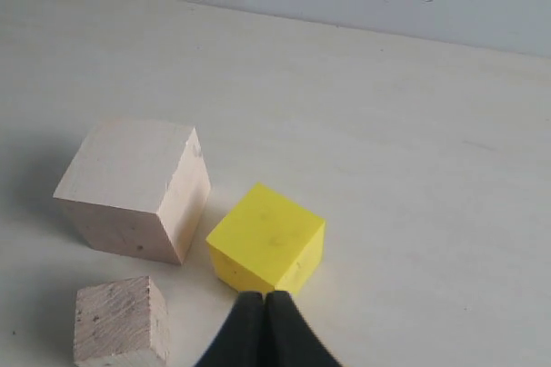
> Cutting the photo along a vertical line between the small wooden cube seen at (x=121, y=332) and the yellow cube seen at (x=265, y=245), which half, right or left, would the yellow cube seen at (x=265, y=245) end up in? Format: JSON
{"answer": "right"}
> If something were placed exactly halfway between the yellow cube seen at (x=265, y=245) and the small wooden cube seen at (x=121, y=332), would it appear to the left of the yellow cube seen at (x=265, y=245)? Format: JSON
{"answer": "yes"}
